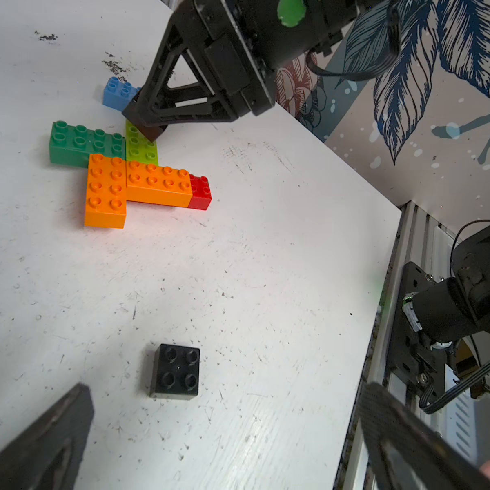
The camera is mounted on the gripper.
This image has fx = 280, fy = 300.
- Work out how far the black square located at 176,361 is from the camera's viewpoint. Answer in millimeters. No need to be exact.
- 203 mm or so.
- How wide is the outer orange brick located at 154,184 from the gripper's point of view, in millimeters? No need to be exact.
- Roughly 35 mm.
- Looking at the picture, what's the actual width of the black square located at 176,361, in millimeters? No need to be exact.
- About 33 mm, judging by the image.
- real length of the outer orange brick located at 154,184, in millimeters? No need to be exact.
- Around 60 mm long.
